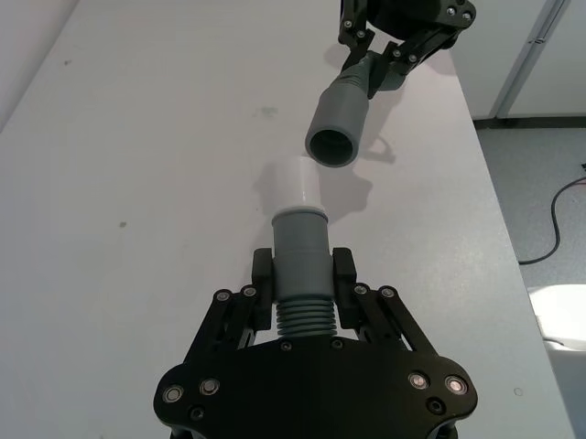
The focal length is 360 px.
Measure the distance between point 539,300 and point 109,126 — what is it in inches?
35.29

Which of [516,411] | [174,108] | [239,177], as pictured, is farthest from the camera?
[174,108]

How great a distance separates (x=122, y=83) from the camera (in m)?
0.455

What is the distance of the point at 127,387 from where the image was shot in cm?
24.0

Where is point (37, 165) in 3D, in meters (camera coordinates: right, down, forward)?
(-0.259, -0.056, 0.363)

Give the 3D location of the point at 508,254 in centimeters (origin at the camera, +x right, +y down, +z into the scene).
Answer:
(17.8, 2.8, 29.4)

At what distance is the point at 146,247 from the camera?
308 mm

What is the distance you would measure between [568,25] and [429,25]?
122.2 cm

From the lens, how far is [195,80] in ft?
1.478

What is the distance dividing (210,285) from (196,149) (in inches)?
6.41

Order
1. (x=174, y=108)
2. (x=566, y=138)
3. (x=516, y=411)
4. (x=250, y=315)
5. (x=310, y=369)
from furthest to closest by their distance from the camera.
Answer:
(x=566, y=138) > (x=174, y=108) > (x=516, y=411) > (x=250, y=315) > (x=310, y=369)

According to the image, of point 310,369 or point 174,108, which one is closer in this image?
point 310,369

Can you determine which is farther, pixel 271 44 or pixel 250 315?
pixel 271 44

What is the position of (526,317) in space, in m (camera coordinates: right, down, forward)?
(0.176, 0.073, 0.268)

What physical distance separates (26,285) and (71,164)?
13.8 cm

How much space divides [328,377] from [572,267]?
1.395m

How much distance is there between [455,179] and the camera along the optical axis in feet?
1.113

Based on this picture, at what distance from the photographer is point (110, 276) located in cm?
29.0

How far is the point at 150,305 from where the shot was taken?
0.909 ft

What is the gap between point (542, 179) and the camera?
4.454 ft

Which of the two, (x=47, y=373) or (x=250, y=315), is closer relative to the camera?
(x=250, y=315)

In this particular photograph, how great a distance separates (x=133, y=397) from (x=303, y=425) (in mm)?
197

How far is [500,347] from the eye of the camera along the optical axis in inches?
10.20
